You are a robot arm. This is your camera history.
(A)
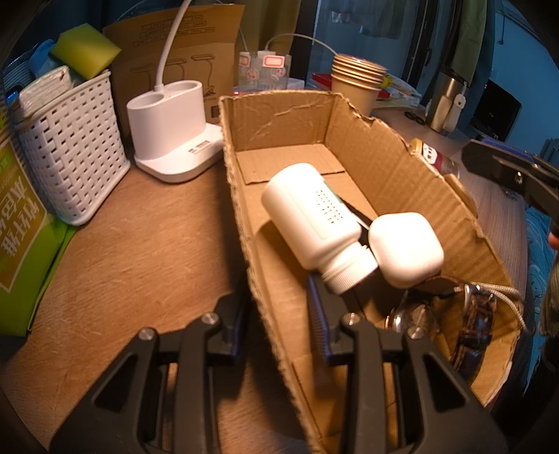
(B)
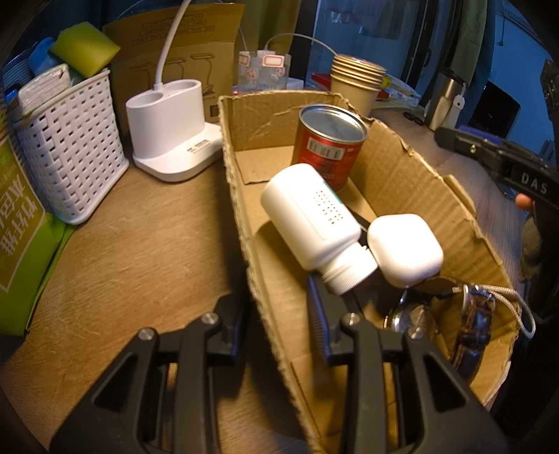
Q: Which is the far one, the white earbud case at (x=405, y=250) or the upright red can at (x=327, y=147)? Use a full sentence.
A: Measured from the camera, the farther of the white earbud case at (x=405, y=250) and the upright red can at (x=327, y=147) is the upright red can.
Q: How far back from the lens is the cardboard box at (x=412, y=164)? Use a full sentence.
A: The cardboard box at (x=412, y=164) has a depth from the camera of 0.129 metres.
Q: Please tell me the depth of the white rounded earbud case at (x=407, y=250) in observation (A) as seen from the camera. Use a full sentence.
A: From where the picture was taken, the white rounded earbud case at (x=407, y=250) in observation (A) is about 0.102 metres away.
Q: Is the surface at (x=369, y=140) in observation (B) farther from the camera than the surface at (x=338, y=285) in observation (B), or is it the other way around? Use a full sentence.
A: Between the surface at (x=369, y=140) in observation (B) and the surface at (x=338, y=285) in observation (B), the more distant from the lens is the surface at (x=369, y=140) in observation (B).
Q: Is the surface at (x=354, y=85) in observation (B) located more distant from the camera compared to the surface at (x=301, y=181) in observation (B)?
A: yep
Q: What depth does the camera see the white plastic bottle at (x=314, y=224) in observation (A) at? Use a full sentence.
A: The white plastic bottle at (x=314, y=224) in observation (A) is at a depth of 0.110 metres.
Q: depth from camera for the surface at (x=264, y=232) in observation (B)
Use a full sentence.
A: The camera is separated from the surface at (x=264, y=232) in observation (B) by 0.154 metres.
